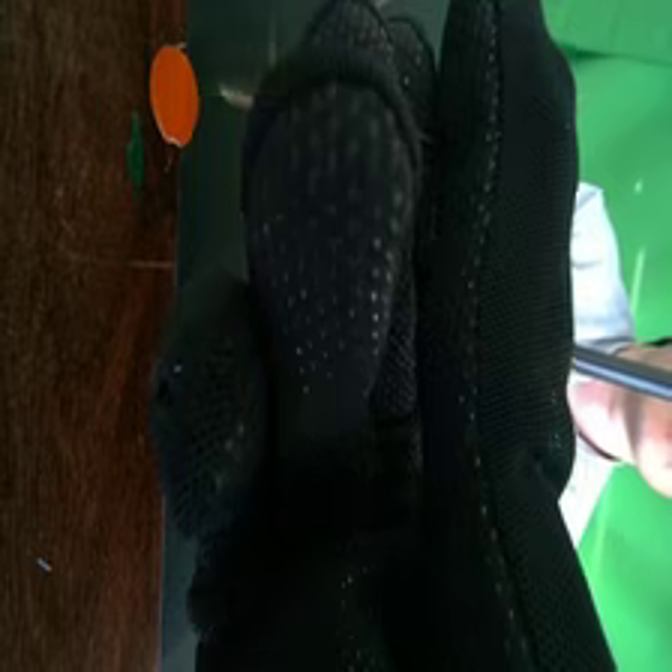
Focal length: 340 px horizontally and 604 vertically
> From this vantage point, how far off is the spot at pixel 109,289? Round it.
around 7 cm
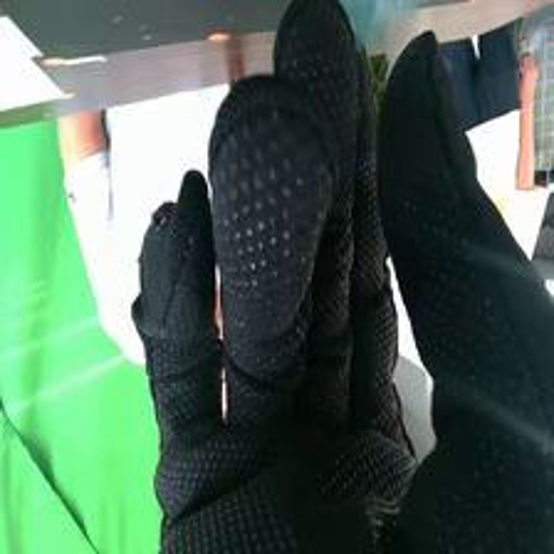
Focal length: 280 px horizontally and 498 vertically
> From this vantage point, how far off is the spot at pixel 129,389? Round it.
around 100 cm
